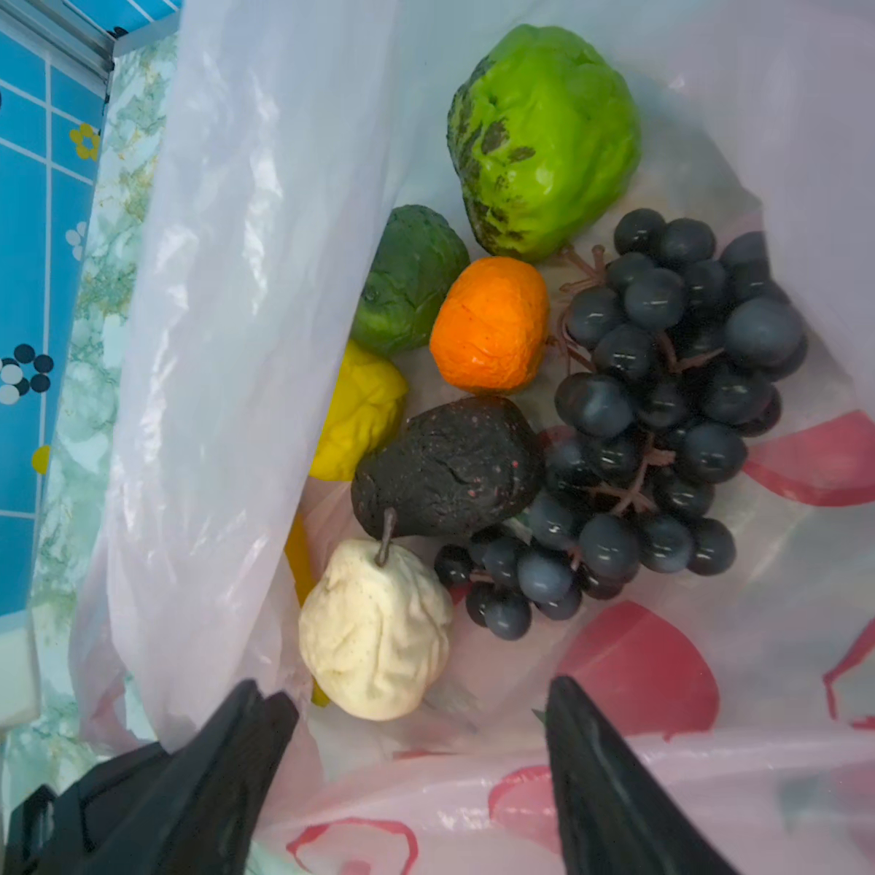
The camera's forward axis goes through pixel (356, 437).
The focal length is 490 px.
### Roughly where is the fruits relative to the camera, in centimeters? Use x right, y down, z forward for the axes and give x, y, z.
(3.6, -3.5, 17.7)

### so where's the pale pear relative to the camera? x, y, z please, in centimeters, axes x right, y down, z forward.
(-0.6, 6.6, 17.3)

